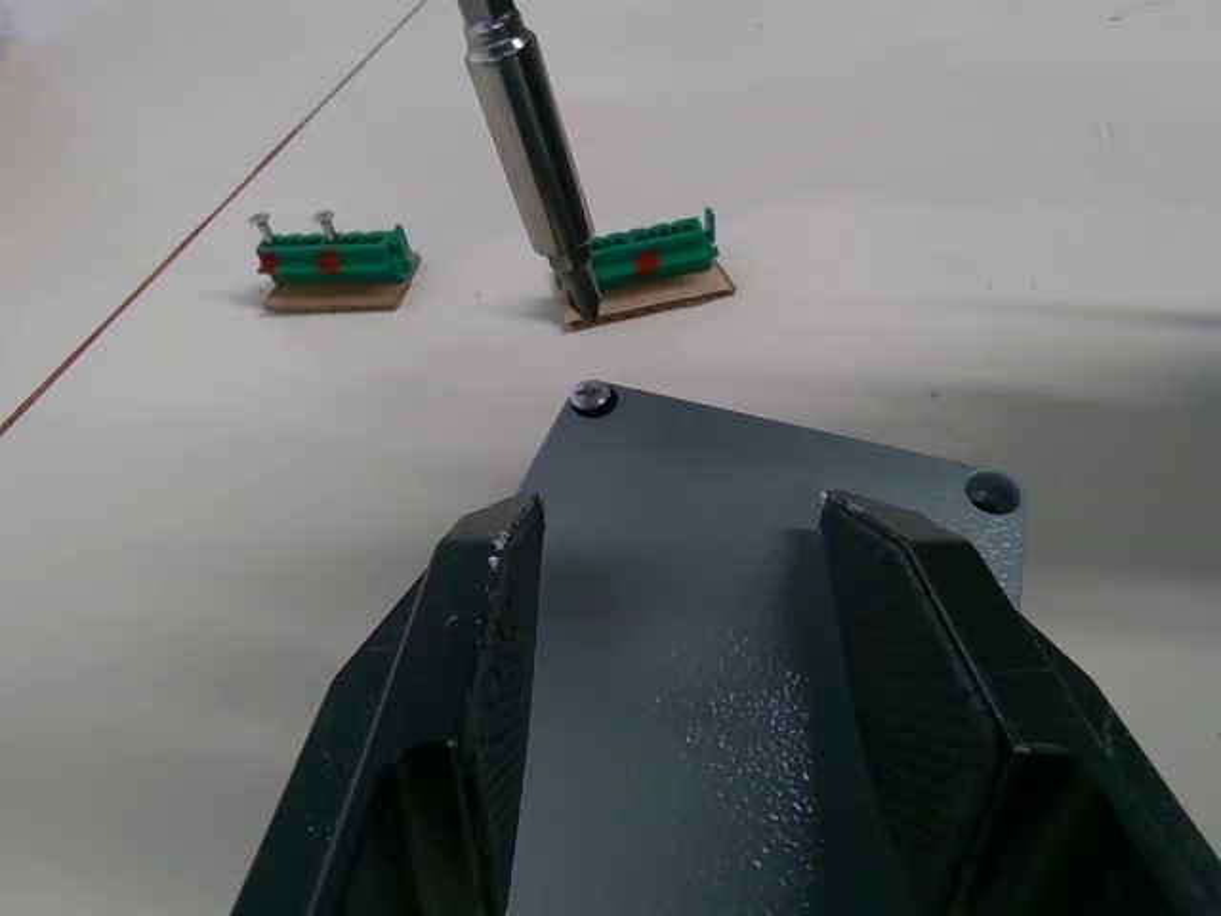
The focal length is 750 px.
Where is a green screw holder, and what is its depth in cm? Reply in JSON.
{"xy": [668, 249], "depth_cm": 21.2}
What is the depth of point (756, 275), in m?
0.224
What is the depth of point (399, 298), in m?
0.234
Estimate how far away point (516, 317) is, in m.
0.226
